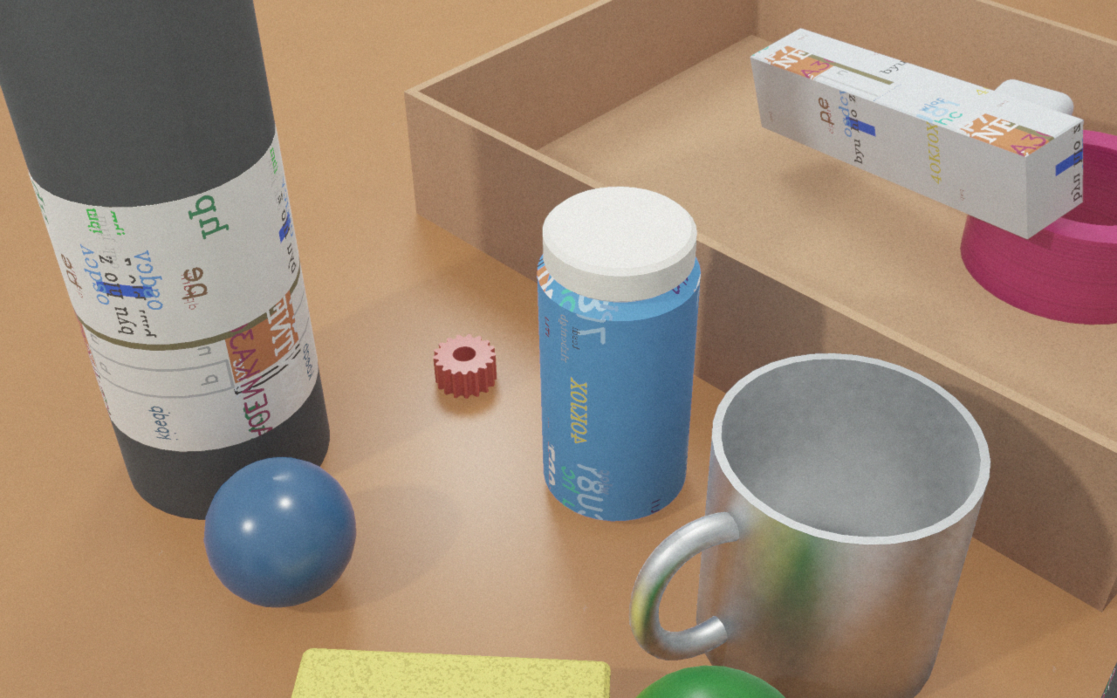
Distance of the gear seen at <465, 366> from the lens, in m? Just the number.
0.576

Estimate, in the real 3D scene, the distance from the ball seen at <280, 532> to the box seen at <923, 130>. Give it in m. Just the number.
0.352

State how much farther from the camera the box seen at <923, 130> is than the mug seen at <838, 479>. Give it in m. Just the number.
0.110

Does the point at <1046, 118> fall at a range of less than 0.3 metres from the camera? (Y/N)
N

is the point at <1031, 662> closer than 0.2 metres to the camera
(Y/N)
N

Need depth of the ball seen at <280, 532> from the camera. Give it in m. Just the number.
0.454

